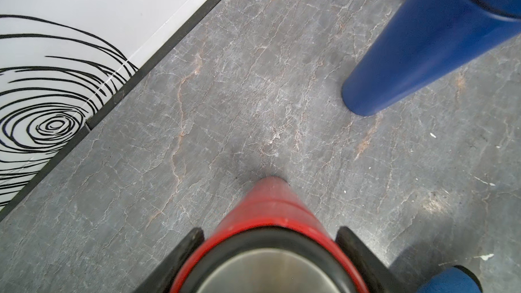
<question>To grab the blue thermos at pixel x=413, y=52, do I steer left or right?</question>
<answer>Right, I think.</answer>
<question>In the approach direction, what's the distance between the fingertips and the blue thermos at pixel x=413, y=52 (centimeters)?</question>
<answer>8.8 centimeters along the approach axis.</answer>
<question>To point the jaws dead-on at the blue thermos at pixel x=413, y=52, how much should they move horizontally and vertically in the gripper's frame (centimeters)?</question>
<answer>Shift 10.7 centimeters to the right and 7.1 centimeters up.</answer>
